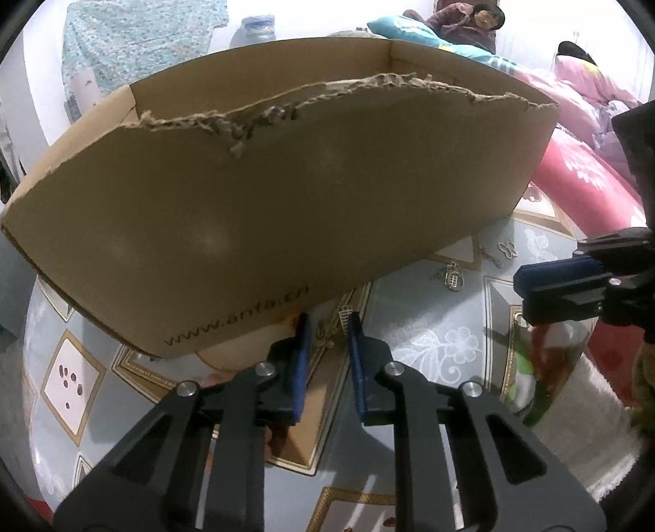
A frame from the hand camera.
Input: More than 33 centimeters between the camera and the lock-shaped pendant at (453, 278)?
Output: No.
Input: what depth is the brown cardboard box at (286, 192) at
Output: 6.9 centimeters.
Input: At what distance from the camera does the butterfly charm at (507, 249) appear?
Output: 16.1 centimeters.
